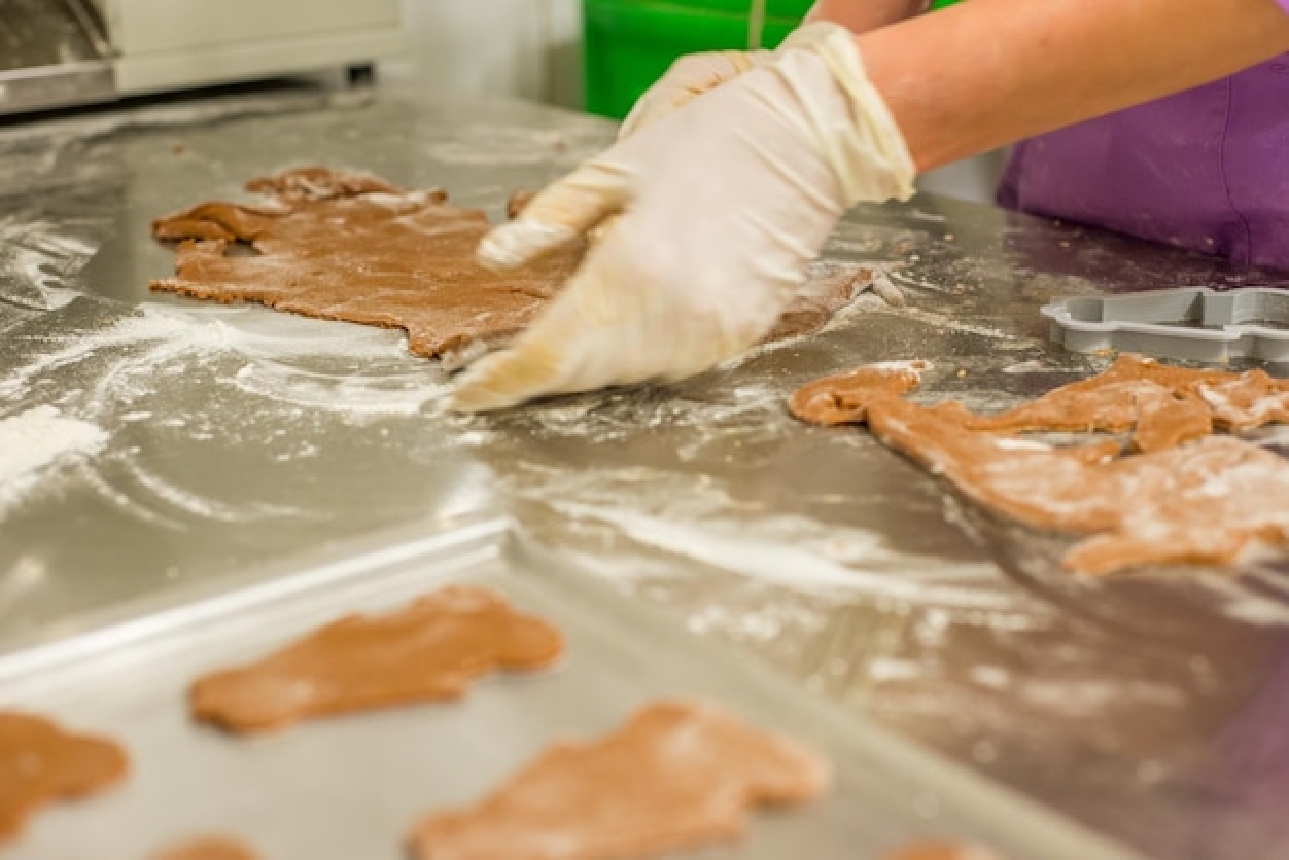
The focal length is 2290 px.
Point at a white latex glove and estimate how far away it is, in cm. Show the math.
Location: (694, 225)
Edge pixels: (460, 410), (872, 85)
Size in the image = √((872 − 460)² + (410 − 85)²) = 525 px
True size ≈ 19.7 cm
Depth = focal length × true size / size in the image = 2290 × 19.7 / 525 = 85.9 cm
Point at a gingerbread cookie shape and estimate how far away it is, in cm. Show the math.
Location: (379, 659)
Edge pixels: (194, 704), (552, 626)
Size in the image = √((552 − 194)² + (704 − 626)²) = 366 px
True size ≈ 11.2 cm
Depth = focal length × true size / size in the image = 2290 × 11.2 / 366 = 70.1 cm
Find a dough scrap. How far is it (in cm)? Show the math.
Location: (392, 260)
Edge pixels: (157, 235), (867, 284)
Size in the image = √((867 − 157)² + (284 − 235)²) = 712 px
True size ≈ 33.4 cm
Depth = focal length × true size / size in the image = 2290 × 33.4 / 712 = 107.4 cm
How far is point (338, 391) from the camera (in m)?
0.911
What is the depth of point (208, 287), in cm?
104.1
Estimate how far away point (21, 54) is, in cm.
137.9
